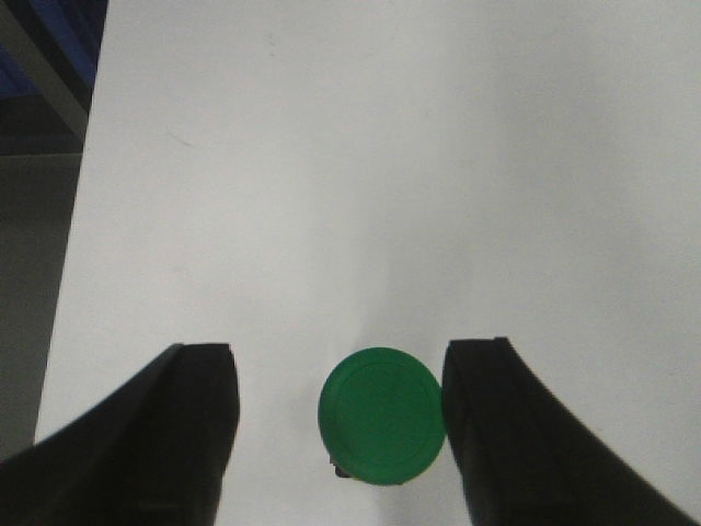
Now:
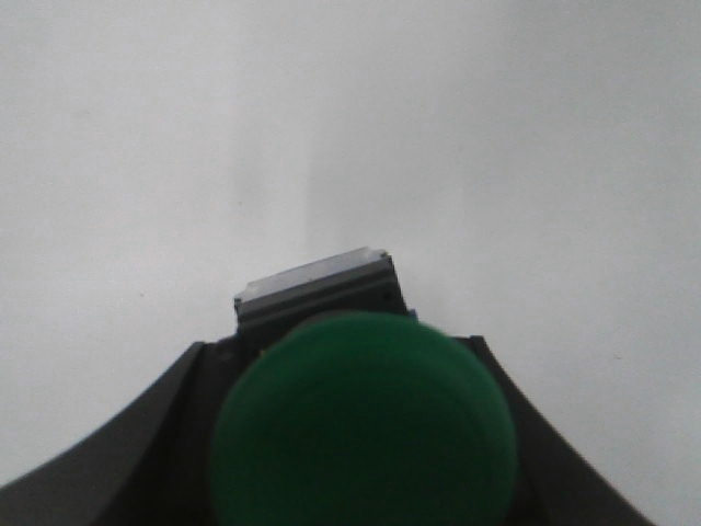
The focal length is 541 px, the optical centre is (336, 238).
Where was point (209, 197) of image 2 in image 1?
[266, 319]
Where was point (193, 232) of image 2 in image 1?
[254, 346]
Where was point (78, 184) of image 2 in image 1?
[172, 316]
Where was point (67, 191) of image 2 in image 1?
[163, 321]
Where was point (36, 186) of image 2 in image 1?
[142, 320]
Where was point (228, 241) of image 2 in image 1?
[280, 351]
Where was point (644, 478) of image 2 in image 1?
out of view
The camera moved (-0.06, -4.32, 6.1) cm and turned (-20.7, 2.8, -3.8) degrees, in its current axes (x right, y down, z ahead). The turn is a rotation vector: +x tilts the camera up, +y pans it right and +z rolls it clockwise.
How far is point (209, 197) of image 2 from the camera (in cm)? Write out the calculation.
Same point in image 1: (266, 319)
Lens distortion: small
Without the rotation = (266, 319) rotated by (20.7, -2.8, 3.8) degrees = (239, 115)
Parallax in y = 115 - 197 = -82 px
Pixels from centre = 115 - 238 = -123 px
Depth = (focal length * move down - pixels from centre * move ahead) / parallax = (541 * (-4.32) - (-123) * 6.1) / (-82) = (-2337.12 - (-750.3)) / (-82) = -1586.82 / (-82) = 19.4 cm
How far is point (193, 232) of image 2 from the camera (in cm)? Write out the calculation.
Same point in image 1: (254, 346)
Lens distortion: small
Without the rotation = (254, 346) rotated by (20.7, -2.8, 3.8) degrees = (226, 142)
Parallax in y = 142 - 232 = -90 px
Pixels from centre = 142 - 238 = -96 px
Depth = (focal length * move down - pixels from centre * move ahead) / parallax = (541 * (-4.32) - (-96) * 6.1) / (-90) = (-2337.12 - (-585.6)) / (-90) = -1751.52 / (-90) = 19.5 cm
